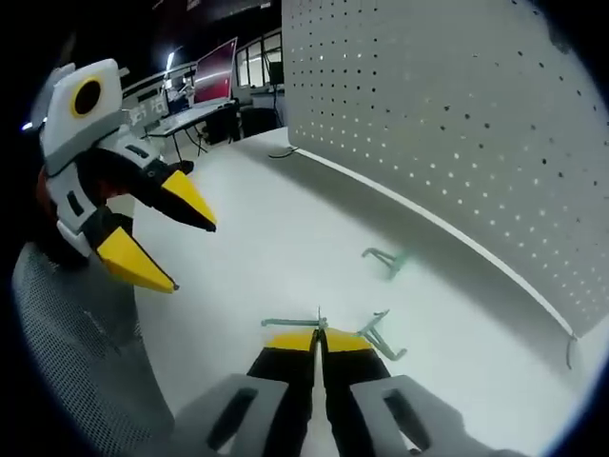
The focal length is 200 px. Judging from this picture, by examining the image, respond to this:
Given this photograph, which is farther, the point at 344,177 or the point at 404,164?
the point at 344,177

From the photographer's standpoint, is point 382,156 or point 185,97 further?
point 185,97

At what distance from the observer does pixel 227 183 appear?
13.34 inches

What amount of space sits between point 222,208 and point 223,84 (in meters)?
0.539

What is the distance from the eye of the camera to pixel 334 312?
16.8cm

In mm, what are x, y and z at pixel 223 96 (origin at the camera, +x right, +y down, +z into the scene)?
(-312, -465, 515)

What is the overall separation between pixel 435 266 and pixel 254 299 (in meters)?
0.195

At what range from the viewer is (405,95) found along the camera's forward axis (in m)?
0.185

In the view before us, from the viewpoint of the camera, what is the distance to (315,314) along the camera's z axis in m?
0.167

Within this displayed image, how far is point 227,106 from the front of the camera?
0.508 meters

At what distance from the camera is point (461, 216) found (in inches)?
8.24

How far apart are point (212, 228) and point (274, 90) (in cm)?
269.8

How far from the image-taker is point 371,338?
0.147m

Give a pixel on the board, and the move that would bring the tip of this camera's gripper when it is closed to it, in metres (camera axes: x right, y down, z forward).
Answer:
(447, 124), offset (0.139, -0.179, 0.039)

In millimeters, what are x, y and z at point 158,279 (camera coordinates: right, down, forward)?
(-78, 23, 76)

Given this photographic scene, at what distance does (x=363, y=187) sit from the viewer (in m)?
0.310

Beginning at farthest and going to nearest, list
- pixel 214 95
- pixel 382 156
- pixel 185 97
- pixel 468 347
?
pixel 185 97 > pixel 214 95 > pixel 382 156 > pixel 468 347

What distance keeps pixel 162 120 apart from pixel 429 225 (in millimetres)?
4722
